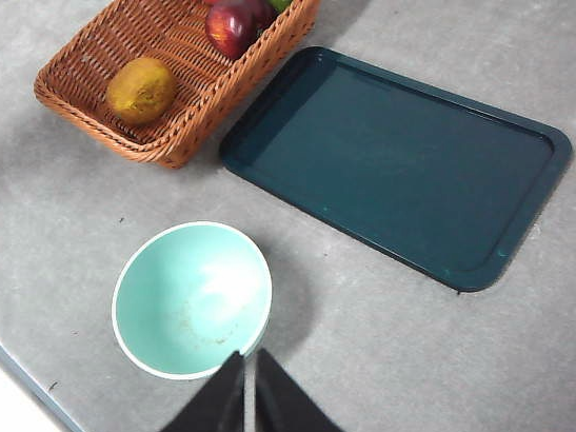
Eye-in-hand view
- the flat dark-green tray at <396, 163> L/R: right
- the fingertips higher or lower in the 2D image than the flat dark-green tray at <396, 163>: lower
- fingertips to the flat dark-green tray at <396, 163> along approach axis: 30.6 cm
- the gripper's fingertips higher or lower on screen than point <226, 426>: higher
